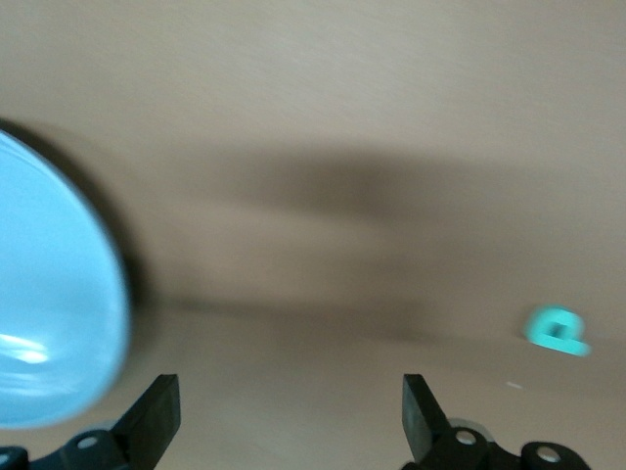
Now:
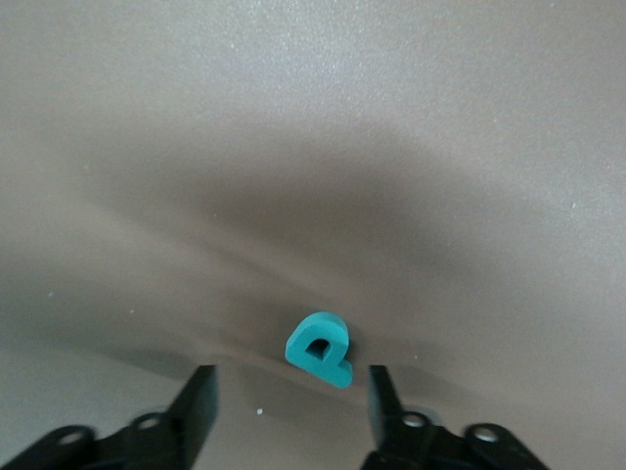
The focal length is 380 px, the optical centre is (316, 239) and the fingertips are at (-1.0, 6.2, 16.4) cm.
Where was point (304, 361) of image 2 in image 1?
[548, 342]
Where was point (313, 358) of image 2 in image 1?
[555, 338]
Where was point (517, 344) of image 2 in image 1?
out of view
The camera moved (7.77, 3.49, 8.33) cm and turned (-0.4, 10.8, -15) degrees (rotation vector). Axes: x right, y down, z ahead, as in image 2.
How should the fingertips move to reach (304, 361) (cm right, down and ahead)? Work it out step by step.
Match in image 1: (548, 342)
Lens distortion: small
Corrected for the turn = (548, 342) rotated by (0.4, -10.8, 15) degrees = (429, 374)
Disparity in x = 429 - 304 = 125 px
Pixels from centre = 429 - 316 = 113 px
Depth = (focal length × move right - pixels from centre × move ahead) / disparity = (380 × 7.77 - 113 × 8.33) / 125 = (2952.6 - 941.29) / 125 = 2011.31 / 125 = 16.1 cm
Right of the camera = (x - centre x) × depth / focal length = (304 - 316) × 16.1 / 380 = -0.5 cm
Down from the camera = (y - centre y) × depth / focal length = (361 - 239) × 16.1 / 380 = 5.2 cm
From the fingertips = (right, down, depth) - fingertips = (-0.5, 5.2, 16.1) - (-1.0, 6.2, 16.4) = (0.5, -1.0, -0.3) cm
Would closing now pinch that exact spot? maybe
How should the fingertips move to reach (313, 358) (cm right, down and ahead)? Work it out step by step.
Match in image 1: (555, 338)
Lens distortion: small
Corrected for the turn = (555, 338) rotated by (0.4, -10.8, 15) degrees = (436, 371)
Disparity in x = 436 - 313 = 123 px
Pixels from centre = 436 - 316 = 120 px
Depth = (focal length × move right - pixels from centre × move ahead) / disparity = (380 × 7.77 - 120 × 8.33) / 123 = (2952.6 - 999.6) / 123 = 1953 / 123 = 15.9 cm
Right of the camera = (x - centre x) × depth / focal length = (313 - 316) × 15.9 / 380 = -0.1 cm
Down from the camera = (y - centre y) × depth / focal length = (358 - 239) × 15.9 / 380 = 5.0 cm
From the fingertips = (right, down, depth) - fingertips = (-0.1, 5.0, 15.9) - (-1.0, 6.2, 16.4) = (0.9, -1.2, -0.5) cm
Would closing now pinch that exact spot? maybe
